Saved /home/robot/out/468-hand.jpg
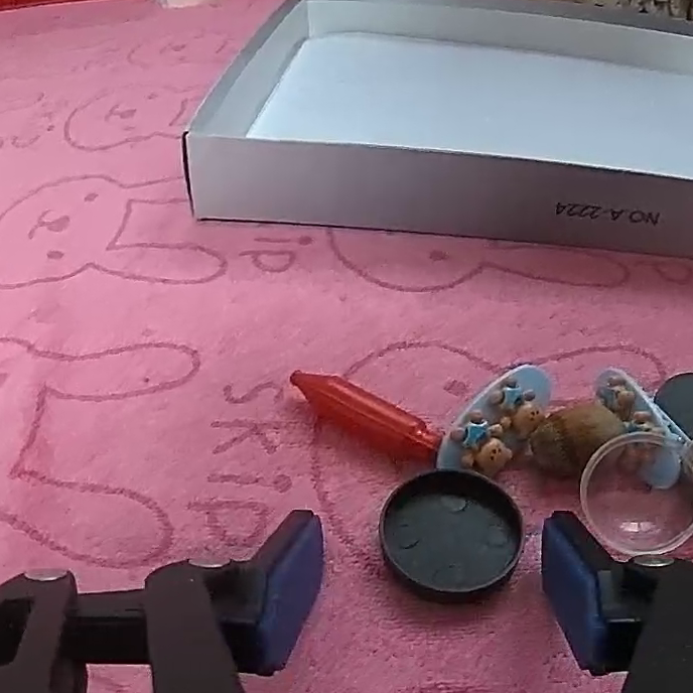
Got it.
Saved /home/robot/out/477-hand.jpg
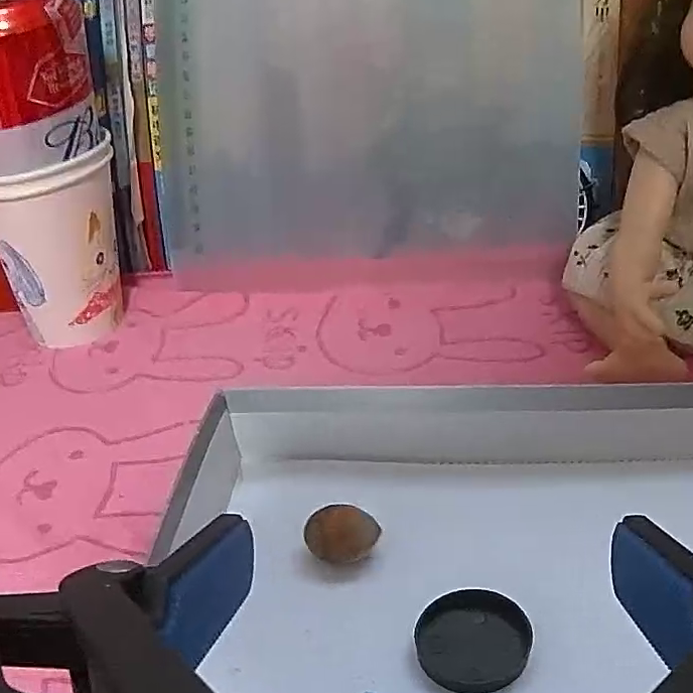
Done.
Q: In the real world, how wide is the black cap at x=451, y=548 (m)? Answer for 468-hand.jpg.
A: roughly 0.033 metres
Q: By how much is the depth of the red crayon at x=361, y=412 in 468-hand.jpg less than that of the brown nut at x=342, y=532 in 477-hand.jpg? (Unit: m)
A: 0.037 metres
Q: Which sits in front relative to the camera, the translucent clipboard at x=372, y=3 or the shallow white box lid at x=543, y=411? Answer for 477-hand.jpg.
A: the shallow white box lid
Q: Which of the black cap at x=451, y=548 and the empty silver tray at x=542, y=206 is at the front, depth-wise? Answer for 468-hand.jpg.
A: the black cap
